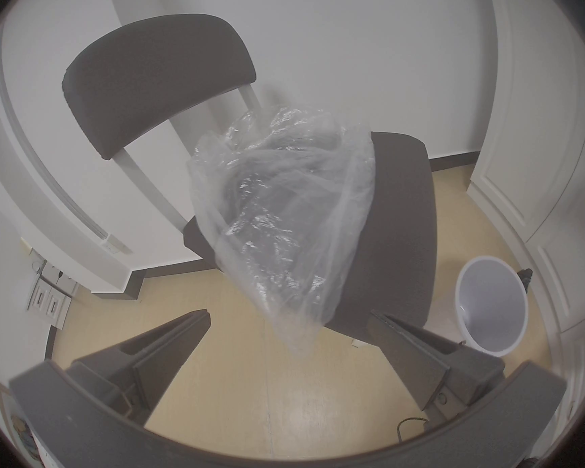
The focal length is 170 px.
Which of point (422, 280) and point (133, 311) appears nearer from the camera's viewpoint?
point (422, 280)

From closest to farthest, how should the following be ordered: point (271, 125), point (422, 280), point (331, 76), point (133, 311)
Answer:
point (422, 280) < point (271, 125) < point (331, 76) < point (133, 311)

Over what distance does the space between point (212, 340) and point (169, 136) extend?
674 millimetres

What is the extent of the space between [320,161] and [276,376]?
0.593 m

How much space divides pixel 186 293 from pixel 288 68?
3.269 ft

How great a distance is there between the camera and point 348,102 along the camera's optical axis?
1.742 ft

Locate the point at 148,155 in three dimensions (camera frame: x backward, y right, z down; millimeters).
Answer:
(-337, -366, -197)

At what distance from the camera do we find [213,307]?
2.122ft

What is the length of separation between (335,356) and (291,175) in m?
0.523

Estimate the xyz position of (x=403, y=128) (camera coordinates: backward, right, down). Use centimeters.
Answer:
(-61.2, 49.2, -45.6)

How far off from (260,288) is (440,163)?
3.720 feet

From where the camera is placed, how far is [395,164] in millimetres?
241

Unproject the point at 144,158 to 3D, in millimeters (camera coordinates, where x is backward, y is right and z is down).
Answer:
(-342, -384, -193)

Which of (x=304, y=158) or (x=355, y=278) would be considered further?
(x=304, y=158)

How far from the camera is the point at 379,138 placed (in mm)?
303

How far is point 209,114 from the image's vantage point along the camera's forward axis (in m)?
0.476

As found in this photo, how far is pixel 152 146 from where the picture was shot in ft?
1.059

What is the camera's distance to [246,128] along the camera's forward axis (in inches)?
10.96

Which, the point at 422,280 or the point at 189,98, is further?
the point at 189,98

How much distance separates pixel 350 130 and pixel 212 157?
0.218 metres

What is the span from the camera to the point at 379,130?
62.1cm

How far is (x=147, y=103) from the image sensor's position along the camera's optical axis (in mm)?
169

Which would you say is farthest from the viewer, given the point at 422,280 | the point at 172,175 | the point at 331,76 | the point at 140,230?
the point at 140,230
